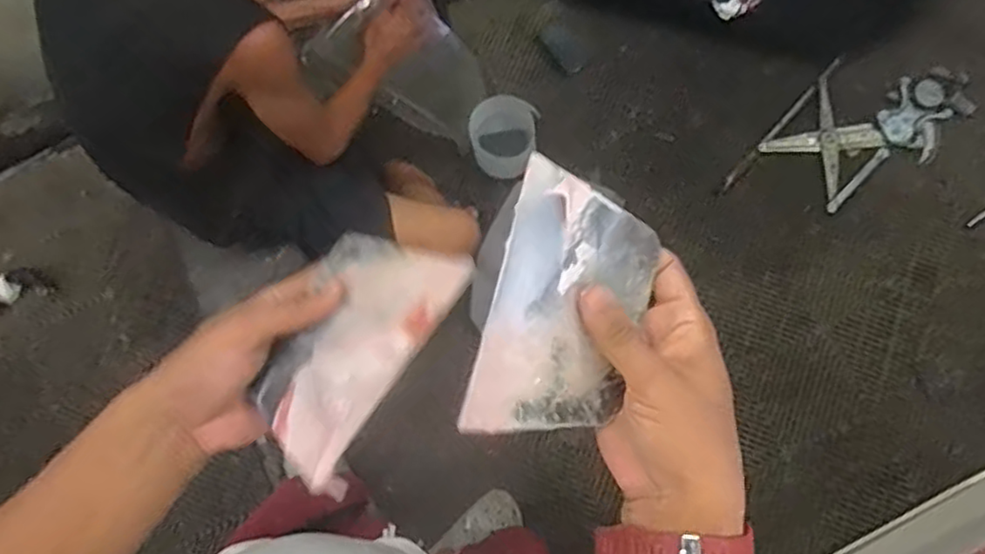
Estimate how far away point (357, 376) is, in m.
0.392
